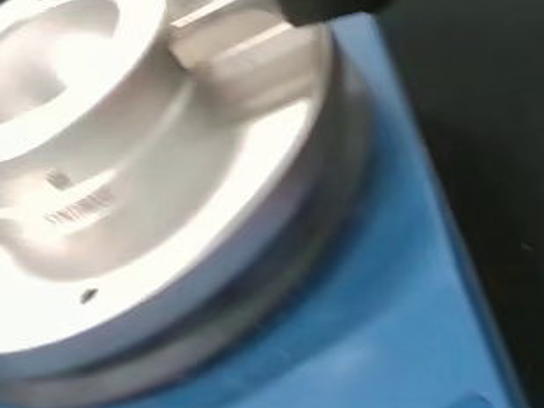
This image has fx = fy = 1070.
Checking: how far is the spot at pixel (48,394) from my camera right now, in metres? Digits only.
0.274

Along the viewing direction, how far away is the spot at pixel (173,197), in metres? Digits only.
0.266

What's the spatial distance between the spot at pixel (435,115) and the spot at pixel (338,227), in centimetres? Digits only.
12.5

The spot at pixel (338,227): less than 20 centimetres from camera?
no

